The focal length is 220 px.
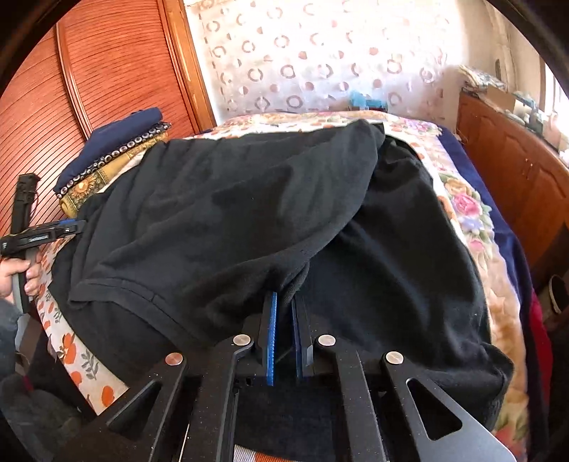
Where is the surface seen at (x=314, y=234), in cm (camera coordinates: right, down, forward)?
(2.0, -0.5, 14.3)

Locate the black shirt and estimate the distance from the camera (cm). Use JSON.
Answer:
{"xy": [248, 213], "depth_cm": 18.1}

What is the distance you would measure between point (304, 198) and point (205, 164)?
6.42 inches

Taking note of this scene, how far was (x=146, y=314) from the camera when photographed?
0.130 m

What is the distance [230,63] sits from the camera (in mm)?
1628

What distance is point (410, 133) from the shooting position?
3.009 ft

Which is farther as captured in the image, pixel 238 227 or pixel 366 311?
pixel 238 227

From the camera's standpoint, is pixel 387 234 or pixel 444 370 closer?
pixel 444 370

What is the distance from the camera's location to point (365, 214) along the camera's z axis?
0.169m

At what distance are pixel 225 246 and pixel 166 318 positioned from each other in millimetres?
71

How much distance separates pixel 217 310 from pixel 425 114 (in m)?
2.244

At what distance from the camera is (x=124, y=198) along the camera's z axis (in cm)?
24.9

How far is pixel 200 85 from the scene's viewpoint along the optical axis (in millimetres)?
1718

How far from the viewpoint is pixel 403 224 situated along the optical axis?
149 mm

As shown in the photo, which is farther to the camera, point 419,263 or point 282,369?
point 419,263

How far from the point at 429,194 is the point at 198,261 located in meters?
0.194

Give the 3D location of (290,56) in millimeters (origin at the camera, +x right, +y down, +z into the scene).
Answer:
(63, -1705, 1485)

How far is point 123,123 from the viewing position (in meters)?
0.353
